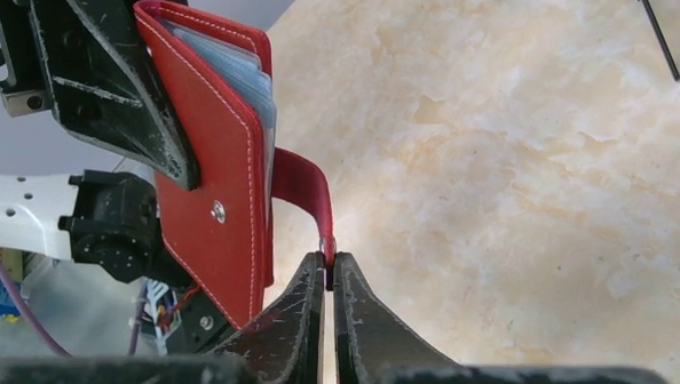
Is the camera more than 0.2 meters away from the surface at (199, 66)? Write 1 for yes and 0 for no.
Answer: 0
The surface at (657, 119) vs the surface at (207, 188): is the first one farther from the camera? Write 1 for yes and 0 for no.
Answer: 1
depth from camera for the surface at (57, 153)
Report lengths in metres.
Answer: 0.727 meters
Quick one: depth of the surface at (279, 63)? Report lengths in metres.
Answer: 0.630 meters
